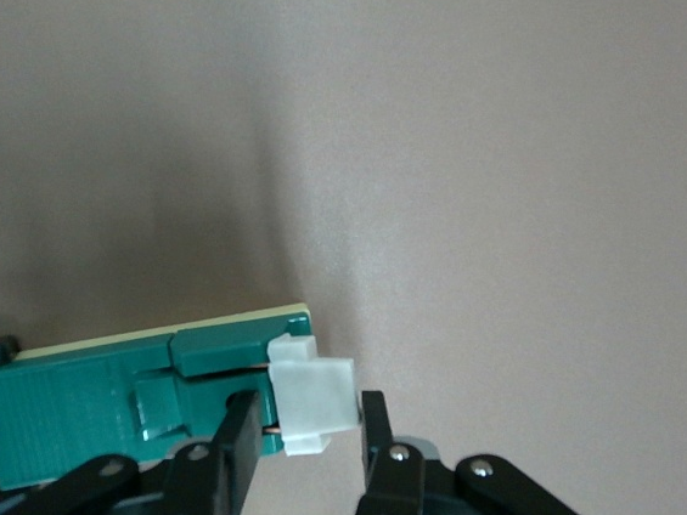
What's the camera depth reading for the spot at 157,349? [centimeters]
17.0
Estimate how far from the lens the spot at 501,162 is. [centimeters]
21.8
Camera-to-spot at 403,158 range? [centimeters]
21.1
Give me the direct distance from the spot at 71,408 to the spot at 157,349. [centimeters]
3.7
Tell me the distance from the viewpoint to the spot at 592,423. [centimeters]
23.7
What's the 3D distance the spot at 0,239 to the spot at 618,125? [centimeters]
27.9
